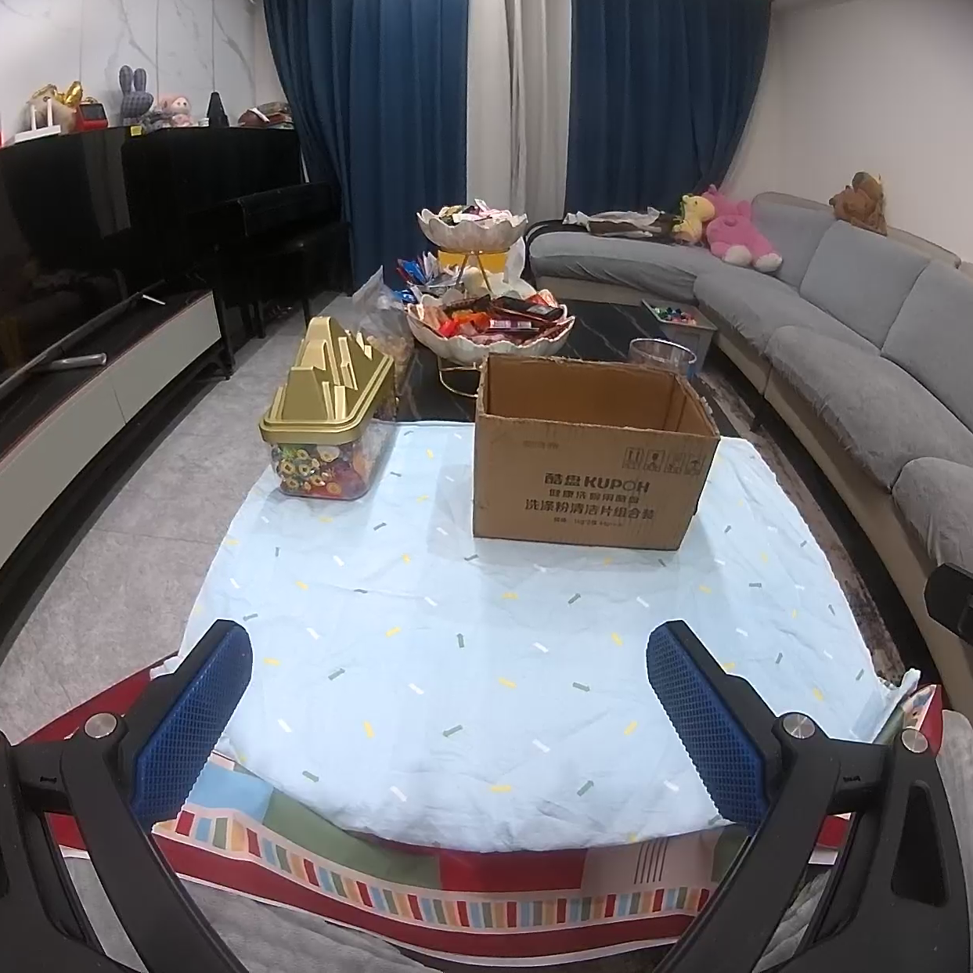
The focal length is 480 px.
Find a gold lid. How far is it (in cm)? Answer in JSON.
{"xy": [335, 384], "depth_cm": 52.5}
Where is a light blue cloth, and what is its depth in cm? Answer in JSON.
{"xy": [452, 688], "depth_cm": 37.6}
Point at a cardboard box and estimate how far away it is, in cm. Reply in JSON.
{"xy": [587, 452], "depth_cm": 42.6}
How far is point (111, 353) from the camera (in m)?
1.17
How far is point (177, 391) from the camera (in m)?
1.49
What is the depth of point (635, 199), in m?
2.35
